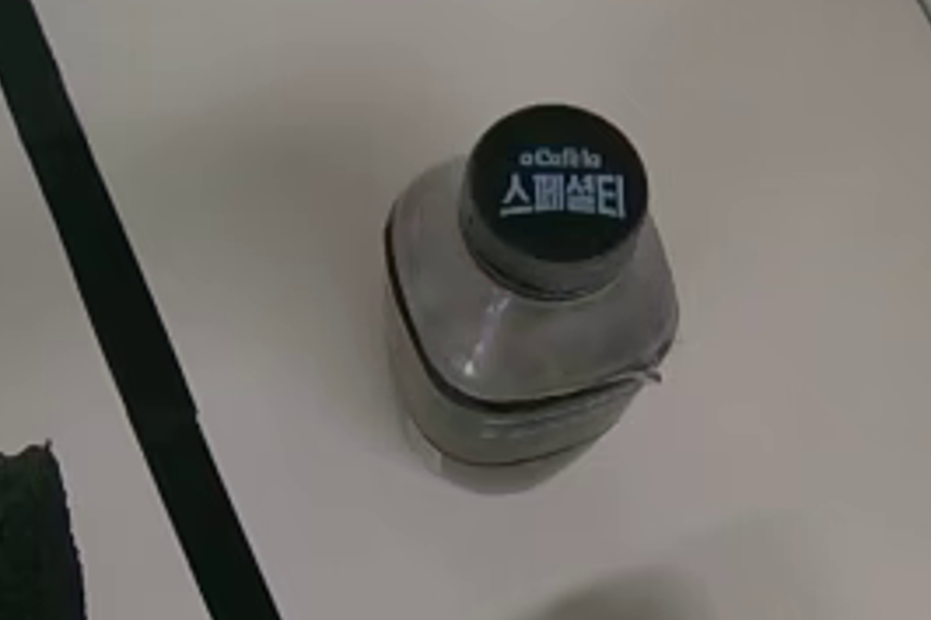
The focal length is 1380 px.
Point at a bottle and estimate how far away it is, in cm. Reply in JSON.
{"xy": [523, 310], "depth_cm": 30.7}
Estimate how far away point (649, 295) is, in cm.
32.5
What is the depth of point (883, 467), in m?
0.467
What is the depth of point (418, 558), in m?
0.428
